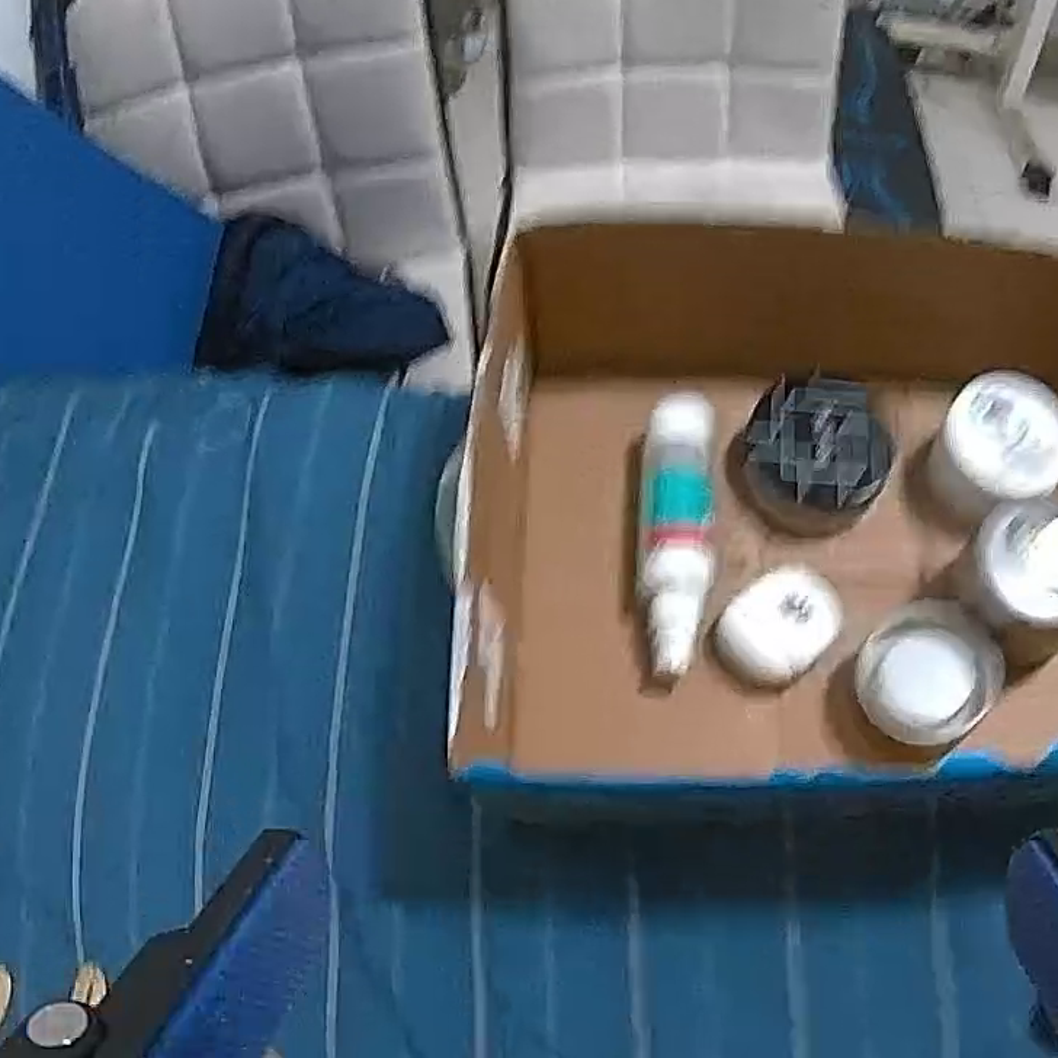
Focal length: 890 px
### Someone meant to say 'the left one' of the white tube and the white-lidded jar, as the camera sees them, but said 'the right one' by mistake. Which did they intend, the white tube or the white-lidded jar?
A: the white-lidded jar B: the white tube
B

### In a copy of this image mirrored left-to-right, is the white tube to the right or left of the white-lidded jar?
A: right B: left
A

